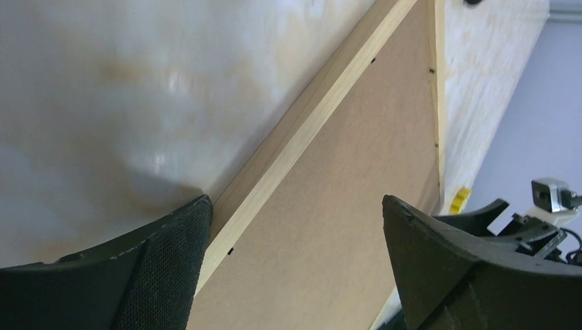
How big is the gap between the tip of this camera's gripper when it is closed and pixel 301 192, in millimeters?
48

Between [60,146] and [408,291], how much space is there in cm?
13.4

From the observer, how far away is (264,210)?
0.174 meters

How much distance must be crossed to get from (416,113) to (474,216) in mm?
265

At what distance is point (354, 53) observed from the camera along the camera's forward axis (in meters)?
0.175

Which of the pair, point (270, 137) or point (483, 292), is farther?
point (270, 137)

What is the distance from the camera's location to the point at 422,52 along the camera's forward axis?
25.9 centimetres

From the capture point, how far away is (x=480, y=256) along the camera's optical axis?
0.244 feet

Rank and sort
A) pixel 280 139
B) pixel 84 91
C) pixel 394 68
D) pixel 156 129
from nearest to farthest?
pixel 84 91 → pixel 156 129 → pixel 280 139 → pixel 394 68

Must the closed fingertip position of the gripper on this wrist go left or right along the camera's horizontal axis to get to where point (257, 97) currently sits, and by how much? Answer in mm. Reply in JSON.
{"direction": "left", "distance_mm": 20}

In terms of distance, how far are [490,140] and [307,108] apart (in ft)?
2.350

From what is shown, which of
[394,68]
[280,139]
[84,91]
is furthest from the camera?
[394,68]

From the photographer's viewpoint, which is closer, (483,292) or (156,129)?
(483,292)

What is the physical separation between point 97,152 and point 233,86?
62mm

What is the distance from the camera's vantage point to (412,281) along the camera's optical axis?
0.109 meters

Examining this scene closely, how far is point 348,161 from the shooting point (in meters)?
0.228

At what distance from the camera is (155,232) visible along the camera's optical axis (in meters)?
0.095

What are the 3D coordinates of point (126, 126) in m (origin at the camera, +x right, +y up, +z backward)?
(-0.063, 0.014, -0.110)

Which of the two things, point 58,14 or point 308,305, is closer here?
point 58,14

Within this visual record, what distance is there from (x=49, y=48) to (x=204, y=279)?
0.394ft

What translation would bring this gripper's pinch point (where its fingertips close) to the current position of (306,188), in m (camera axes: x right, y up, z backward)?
(0.007, 0.004, -0.049)

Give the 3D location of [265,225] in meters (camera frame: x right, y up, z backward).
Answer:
(-0.018, -0.036, -0.179)

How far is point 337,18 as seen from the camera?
17.0 centimetres

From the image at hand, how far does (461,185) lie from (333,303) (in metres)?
0.485

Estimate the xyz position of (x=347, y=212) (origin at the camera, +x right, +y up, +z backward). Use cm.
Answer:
(4.5, -4.2, -26.0)

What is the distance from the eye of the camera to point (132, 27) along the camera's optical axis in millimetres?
99

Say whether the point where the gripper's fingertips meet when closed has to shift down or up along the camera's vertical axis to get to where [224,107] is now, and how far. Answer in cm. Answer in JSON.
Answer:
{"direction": "up", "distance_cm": 4.6}
